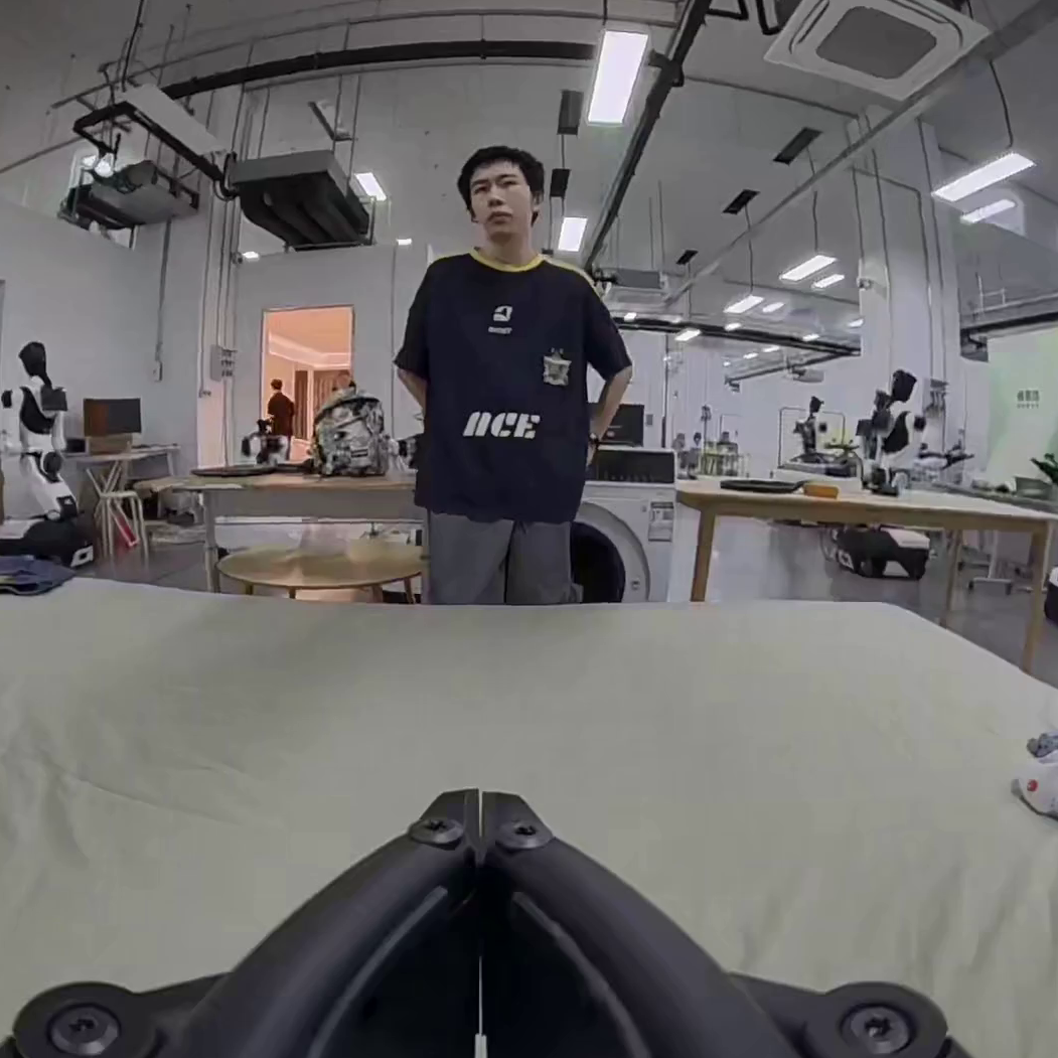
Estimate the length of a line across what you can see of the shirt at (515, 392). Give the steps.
Physical size ≈ 48.5 cm
Endpoints: (397, 356), (589, 415)
Size in pixels = √((589 − 397)² + (415 − 356)²) = 201 px
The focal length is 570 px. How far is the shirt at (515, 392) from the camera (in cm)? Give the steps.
Depth = focal length × physical size ÷ size in pixels = 570 × 48.5 ÷ 201 = 137.5 cm
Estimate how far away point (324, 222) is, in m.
5.241
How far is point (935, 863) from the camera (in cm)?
30.6
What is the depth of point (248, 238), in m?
5.948
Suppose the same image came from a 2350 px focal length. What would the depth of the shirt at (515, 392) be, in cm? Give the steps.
Depth = focal length × physical size ÷ size in pixels = 2350 × 48.5 ÷ 201 = 567.0 cm
